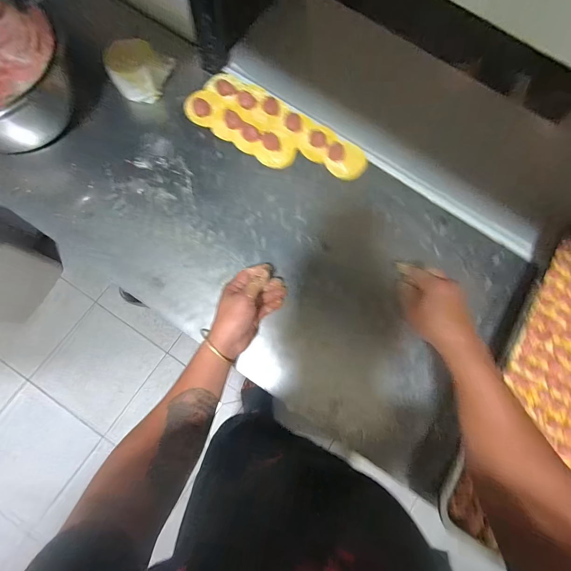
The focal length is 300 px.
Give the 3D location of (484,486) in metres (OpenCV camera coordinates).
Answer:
(0.224, 0.225, 0.331)

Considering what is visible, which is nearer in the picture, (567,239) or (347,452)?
(347,452)

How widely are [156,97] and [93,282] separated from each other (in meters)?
0.951

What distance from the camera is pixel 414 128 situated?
0.769 m

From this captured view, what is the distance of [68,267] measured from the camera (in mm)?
1252

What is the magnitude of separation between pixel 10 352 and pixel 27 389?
0.167 m

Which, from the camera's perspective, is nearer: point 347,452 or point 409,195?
point 347,452

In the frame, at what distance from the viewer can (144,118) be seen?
595 mm

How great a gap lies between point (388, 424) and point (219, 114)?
670mm

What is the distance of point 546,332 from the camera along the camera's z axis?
20.13 inches

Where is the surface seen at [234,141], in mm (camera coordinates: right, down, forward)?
(-102, -290, 593)

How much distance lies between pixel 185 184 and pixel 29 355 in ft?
3.873

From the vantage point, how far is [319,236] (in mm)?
564

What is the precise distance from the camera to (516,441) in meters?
0.324

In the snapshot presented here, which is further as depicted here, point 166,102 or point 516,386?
point 166,102

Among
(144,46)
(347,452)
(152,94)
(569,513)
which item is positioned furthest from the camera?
(152,94)

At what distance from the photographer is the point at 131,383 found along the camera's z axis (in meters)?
1.211

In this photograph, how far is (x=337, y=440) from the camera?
48.3 cm

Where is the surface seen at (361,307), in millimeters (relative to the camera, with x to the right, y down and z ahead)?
(136, 39, 527)

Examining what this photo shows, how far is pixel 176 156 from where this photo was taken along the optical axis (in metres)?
0.581

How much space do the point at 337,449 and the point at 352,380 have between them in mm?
111

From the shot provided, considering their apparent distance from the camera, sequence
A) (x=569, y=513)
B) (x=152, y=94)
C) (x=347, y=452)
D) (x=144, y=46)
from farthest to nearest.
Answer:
(x=152, y=94), (x=144, y=46), (x=347, y=452), (x=569, y=513)

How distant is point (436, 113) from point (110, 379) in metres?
1.453
